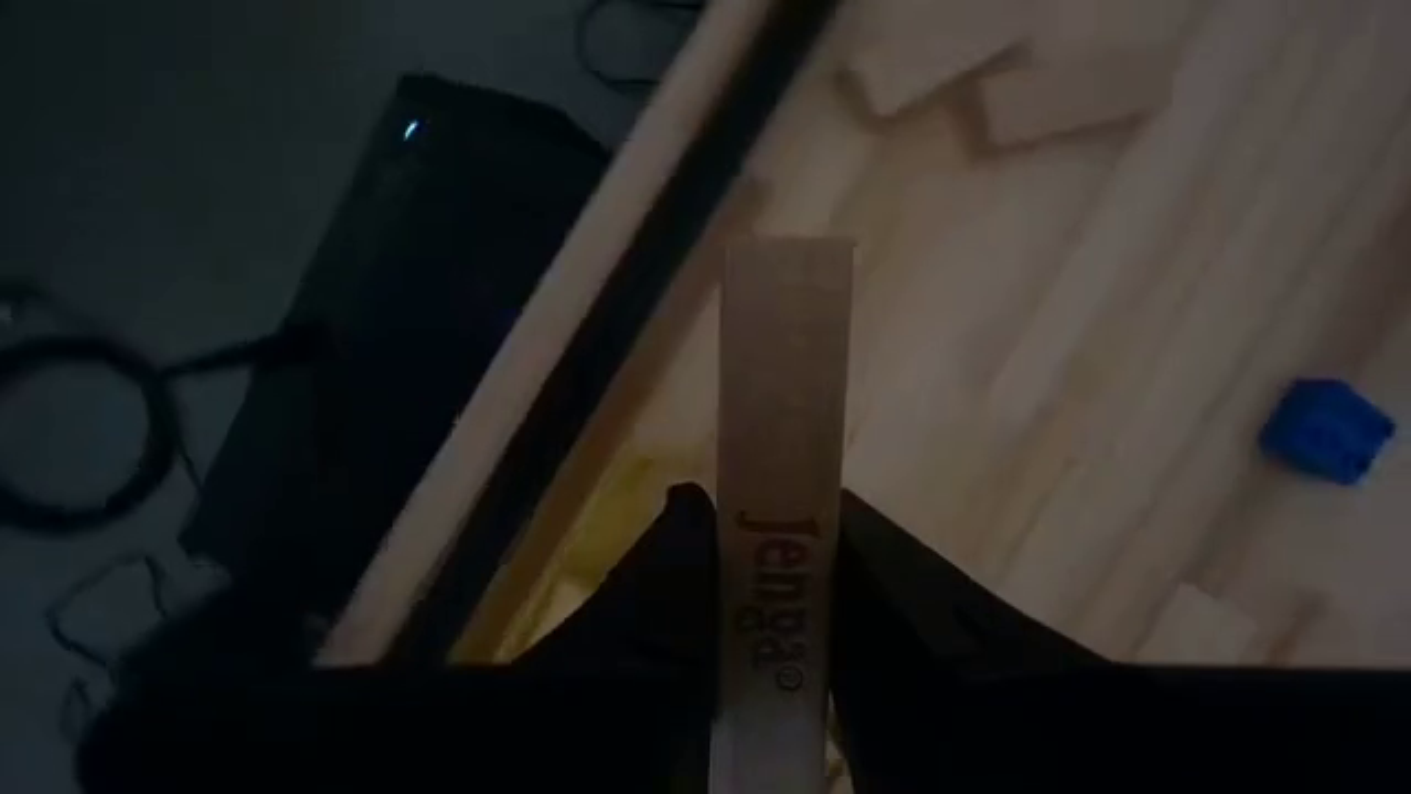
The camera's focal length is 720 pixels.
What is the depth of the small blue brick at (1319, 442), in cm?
27.3
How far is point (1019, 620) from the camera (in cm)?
6.6
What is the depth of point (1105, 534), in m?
0.297
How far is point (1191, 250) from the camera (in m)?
0.292
